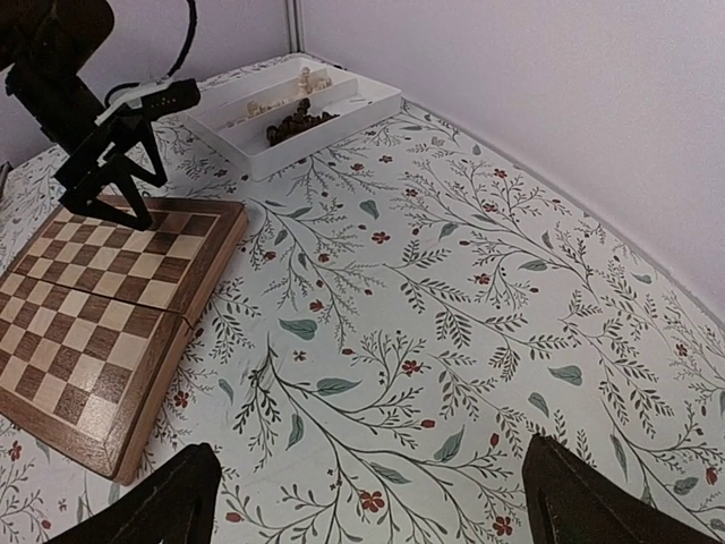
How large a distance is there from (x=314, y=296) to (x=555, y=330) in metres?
0.215

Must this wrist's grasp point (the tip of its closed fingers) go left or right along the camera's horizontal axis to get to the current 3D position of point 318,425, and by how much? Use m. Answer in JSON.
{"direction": "left", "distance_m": 0.034}

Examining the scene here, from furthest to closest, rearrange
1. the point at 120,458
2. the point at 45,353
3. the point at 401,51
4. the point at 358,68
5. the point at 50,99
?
the point at 358,68 > the point at 401,51 > the point at 45,353 > the point at 50,99 > the point at 120,458

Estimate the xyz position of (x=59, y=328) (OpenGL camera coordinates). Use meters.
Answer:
(-0.282, -0.054, -0.278)

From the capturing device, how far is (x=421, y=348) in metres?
0.300

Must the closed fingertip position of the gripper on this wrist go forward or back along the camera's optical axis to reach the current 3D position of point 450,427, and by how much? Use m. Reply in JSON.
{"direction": "forward", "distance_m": 0.163}

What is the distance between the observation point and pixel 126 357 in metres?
0.263

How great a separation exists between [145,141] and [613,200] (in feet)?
1.774

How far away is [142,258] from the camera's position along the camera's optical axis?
333mm

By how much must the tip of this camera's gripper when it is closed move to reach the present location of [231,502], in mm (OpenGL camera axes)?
(-92, -106, -126)

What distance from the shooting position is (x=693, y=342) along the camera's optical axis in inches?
11.30

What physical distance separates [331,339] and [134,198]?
0.209 m

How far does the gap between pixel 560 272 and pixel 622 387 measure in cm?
13.0

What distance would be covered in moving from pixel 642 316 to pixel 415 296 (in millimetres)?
233

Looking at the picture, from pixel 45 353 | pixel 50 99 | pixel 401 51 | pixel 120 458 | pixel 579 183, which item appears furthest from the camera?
pixel 401 51

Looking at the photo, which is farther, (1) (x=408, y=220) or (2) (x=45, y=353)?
(1) (x=408, y=220)

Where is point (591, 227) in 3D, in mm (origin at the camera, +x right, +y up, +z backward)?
(264, 49, -395)

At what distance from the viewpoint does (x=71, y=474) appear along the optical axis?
8.50 inches

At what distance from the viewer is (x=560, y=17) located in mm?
338

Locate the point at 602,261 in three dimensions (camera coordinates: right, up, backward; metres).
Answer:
(0.253, 0.009, -0.359)

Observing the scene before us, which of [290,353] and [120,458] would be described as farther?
[290,353]

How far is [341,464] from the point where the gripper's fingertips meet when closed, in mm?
168

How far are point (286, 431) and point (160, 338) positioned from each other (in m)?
0.124

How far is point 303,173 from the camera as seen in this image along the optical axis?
45.6cm

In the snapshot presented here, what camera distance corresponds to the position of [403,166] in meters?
0.465

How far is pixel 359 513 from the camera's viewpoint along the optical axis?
0.711 feet
